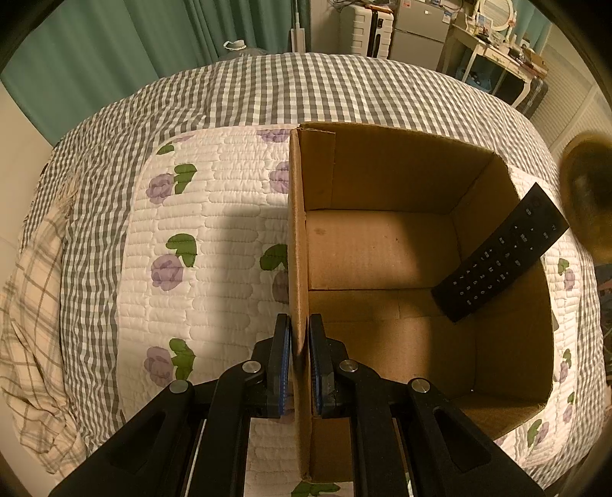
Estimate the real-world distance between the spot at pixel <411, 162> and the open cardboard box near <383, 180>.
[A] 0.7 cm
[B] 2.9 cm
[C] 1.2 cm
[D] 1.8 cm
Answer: [B]
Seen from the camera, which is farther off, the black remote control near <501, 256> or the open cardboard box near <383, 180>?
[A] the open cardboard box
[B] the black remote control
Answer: [A]
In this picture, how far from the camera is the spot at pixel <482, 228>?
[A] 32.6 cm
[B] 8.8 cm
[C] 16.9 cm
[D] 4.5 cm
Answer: [C]
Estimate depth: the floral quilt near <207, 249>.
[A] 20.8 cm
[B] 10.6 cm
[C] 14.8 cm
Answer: [A]
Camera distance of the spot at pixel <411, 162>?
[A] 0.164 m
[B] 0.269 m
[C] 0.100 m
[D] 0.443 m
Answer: [A]
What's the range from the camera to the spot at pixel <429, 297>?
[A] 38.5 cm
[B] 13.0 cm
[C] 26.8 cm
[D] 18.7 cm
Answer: [D]
